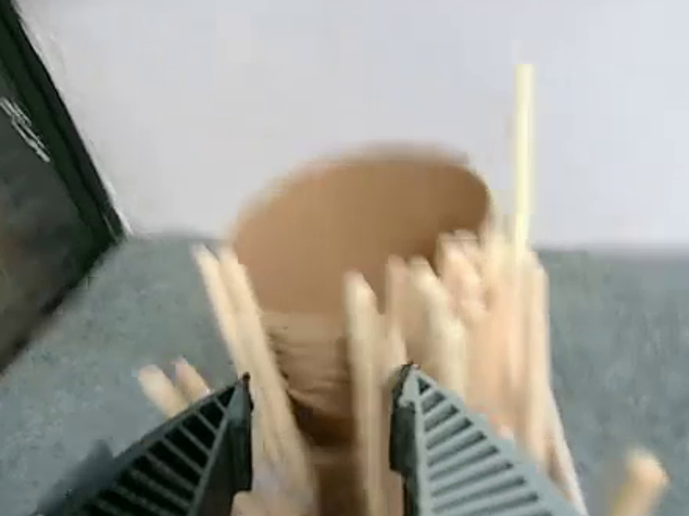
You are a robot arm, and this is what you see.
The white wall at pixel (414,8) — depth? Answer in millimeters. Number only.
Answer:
410
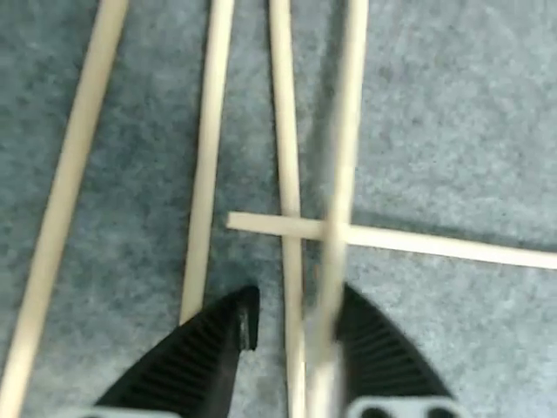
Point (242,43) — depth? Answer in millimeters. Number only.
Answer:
107
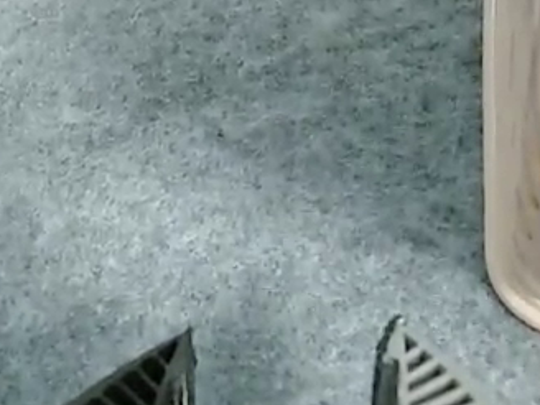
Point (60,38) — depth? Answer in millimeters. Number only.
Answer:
214
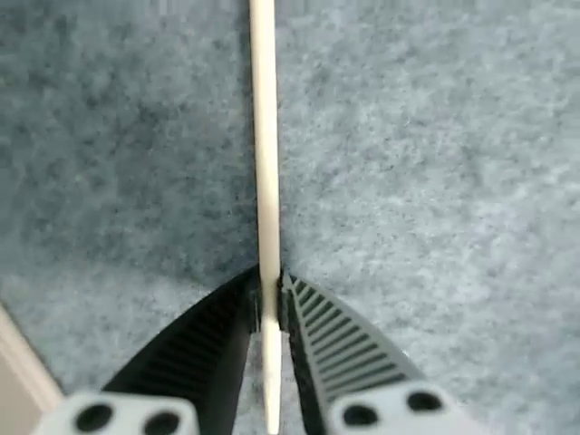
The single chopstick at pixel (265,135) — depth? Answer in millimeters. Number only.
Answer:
100
